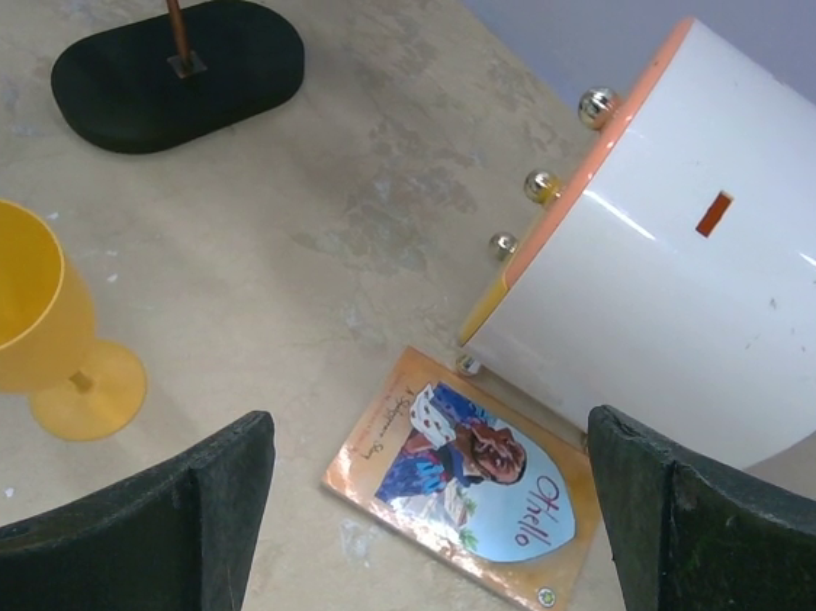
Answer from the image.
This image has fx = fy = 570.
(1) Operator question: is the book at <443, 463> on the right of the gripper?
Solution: yes
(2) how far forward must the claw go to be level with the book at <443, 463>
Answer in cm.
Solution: about 12.5 centimetres
